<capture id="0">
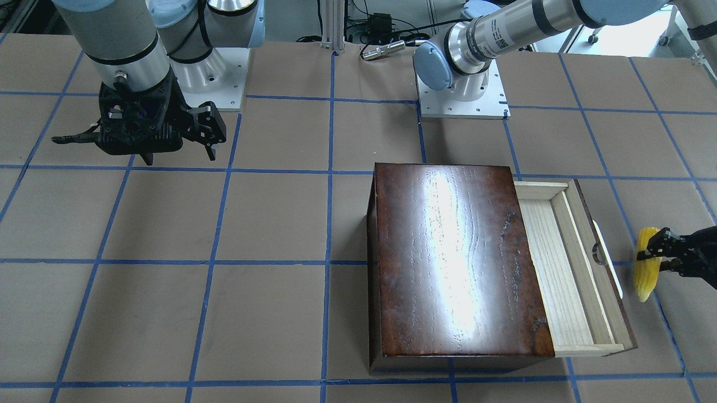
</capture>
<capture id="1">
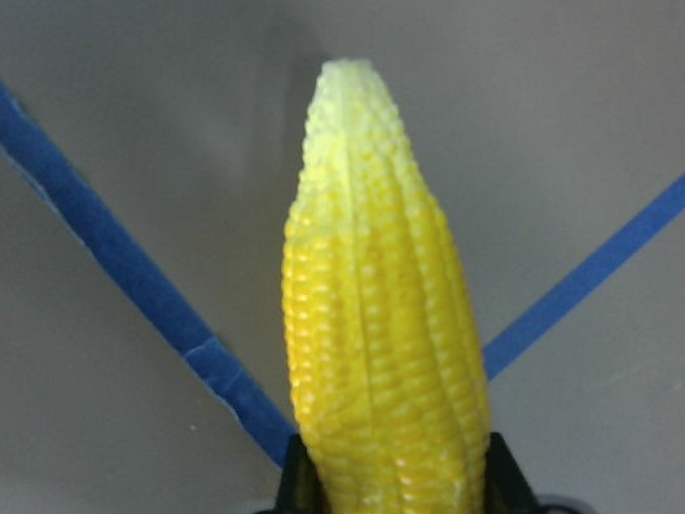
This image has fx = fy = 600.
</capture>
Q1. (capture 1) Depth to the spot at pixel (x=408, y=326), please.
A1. 0.126 m.

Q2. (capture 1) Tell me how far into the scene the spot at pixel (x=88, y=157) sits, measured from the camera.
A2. 0.141 m.

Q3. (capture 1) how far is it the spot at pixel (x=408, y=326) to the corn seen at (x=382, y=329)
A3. 0.005 m.

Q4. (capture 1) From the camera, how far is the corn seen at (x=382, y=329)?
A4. 0.126 m.

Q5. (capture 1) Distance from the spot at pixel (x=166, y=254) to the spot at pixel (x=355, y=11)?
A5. 0.078 m.

